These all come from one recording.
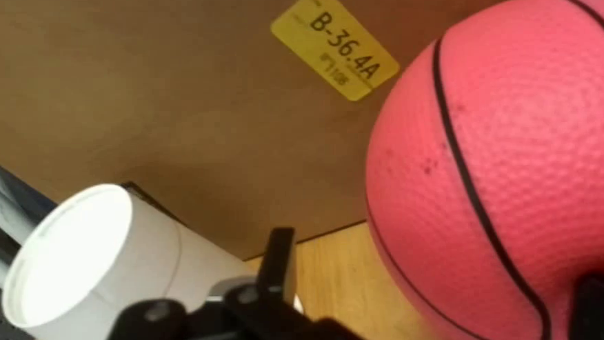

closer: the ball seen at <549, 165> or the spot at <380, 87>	The ball seen at <549, 165>.
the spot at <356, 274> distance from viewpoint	24.7 cm.
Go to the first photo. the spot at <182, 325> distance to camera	10.7 cm.
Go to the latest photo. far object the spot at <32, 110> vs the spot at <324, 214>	The spot at <324, 214>.
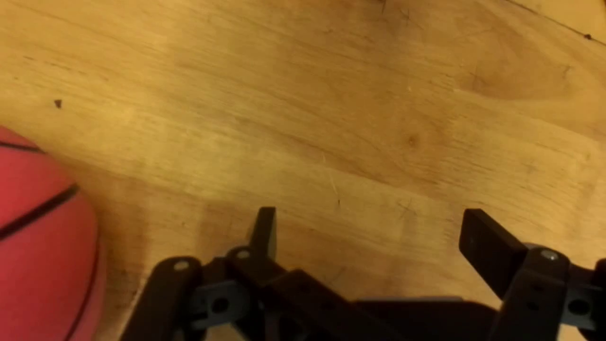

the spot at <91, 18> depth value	18.0 cm.
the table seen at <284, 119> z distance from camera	20.2 cm.
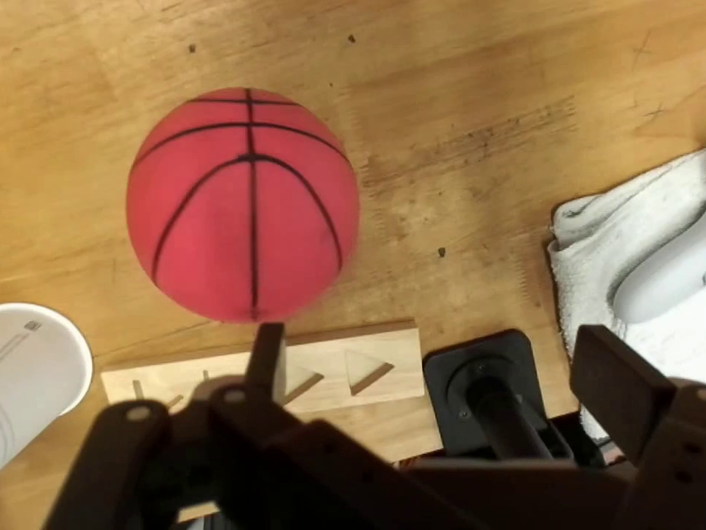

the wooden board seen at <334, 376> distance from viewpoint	36.7 cm.
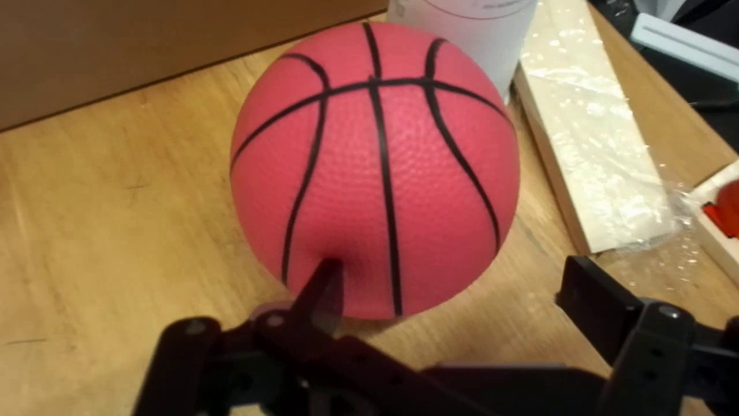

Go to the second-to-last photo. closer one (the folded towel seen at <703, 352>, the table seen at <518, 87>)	The table.
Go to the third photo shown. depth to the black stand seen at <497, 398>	36.3 cm.
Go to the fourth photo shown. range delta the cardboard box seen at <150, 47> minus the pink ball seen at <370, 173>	9.8 cm.
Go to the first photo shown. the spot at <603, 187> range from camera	11.3 cm.
